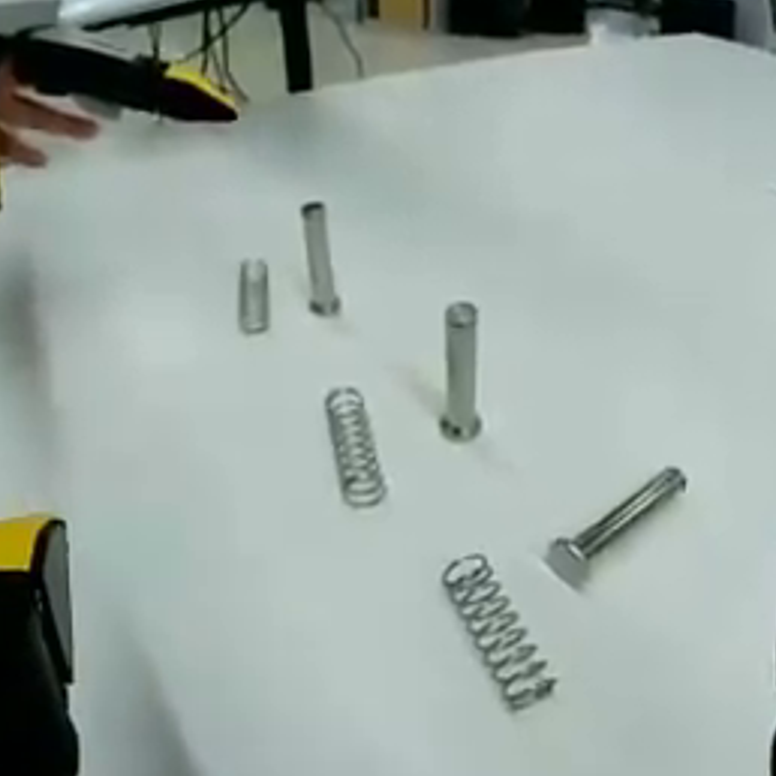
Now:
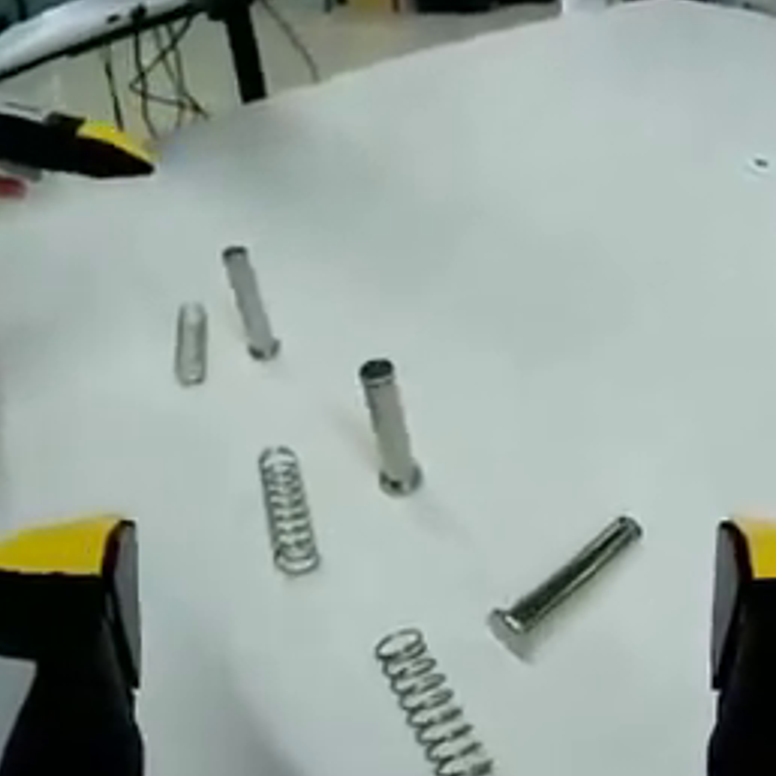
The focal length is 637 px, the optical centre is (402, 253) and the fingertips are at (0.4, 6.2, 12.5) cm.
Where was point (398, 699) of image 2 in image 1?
[465, 622]
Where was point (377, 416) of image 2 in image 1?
[452, 361]
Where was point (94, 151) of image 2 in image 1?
[179, 93]
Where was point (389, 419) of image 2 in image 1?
[463, 365]
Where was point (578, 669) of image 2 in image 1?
[633, 599]
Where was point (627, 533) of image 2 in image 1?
[674, 483]
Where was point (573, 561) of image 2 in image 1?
[627, 503]
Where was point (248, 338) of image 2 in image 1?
[311, 293]
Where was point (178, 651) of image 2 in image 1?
[244, 574]
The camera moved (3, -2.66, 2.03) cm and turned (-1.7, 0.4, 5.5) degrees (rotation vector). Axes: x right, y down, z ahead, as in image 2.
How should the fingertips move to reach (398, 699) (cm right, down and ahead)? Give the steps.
Same point in image 1: (465, 622)
Lens distortion: too large to triangulate
Estimated depth ≈ 15.7 cm
Right of the camera ≈ -0.1 cm
Down from the camera ≈ 13.4 cm
From the fingertips = (right, down, depth) − fingertips = (-0.1, 13.4, 15.7) − (0.4, 6.2, 12.5) = (-0.5, 7.2, 3.2) cm
If I closed now, would that point be between the fingertips? no
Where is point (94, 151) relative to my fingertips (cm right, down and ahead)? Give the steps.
Same point in image 1: (179, 93)
Lens distortion: too large to triangulate
Estimated depth ≈ 29.3 cm
Right of the camera ≈ -15.6 cm
Down from the camera ≈ -5.1 cm
From the fingertips = (right, down, depth) − fingertips = (-15.6, -5.1, 29.3) − (0.4, 6.2, 12.5) = (-16.0, -11.3, 16.8) cm
If I closed now, would that point be between the fingertips? no
